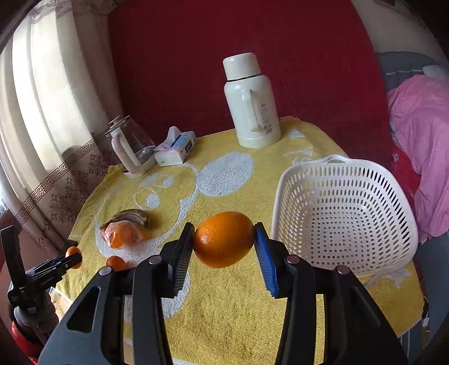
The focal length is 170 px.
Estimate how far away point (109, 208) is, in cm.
42.0
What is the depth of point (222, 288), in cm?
18.9
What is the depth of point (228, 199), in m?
0.317
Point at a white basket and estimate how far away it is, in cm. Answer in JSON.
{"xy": [346, 213], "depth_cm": 20.8}
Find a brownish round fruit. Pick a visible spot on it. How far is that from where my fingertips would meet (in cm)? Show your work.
Where the fingertips would meet: pixel (223, 231), depth ~ 12.9 cm
Brownish round fruit: pixel (225, 237), depth ~ 10.3 cm
Forward = object depth - fingertip depth = 10.3 - 12.9 = -2.6 cm
Right of the fingertips ~ 0.1 cm
Down from the fingertips ~ -0.3 cm
Total distance = sqrt(forward**2 + right**2 + down**2) = sqrt((-2.6)**2 + 0.1**2 + (-0.3)**2) = 2.6 cm
